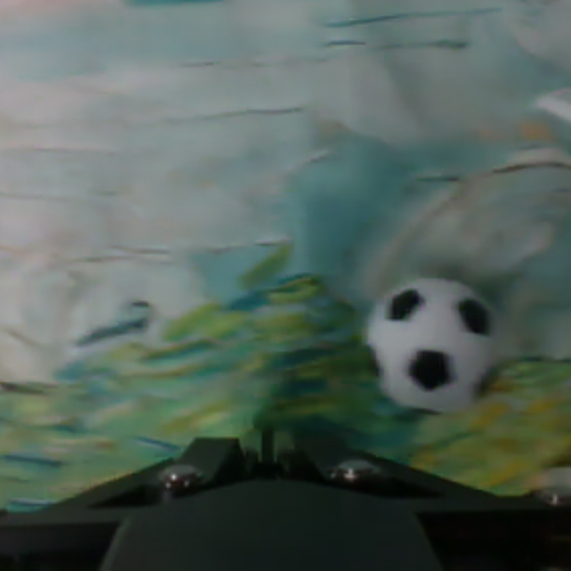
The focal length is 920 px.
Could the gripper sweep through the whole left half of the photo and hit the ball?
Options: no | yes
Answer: no
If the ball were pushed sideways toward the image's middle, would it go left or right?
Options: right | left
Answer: left
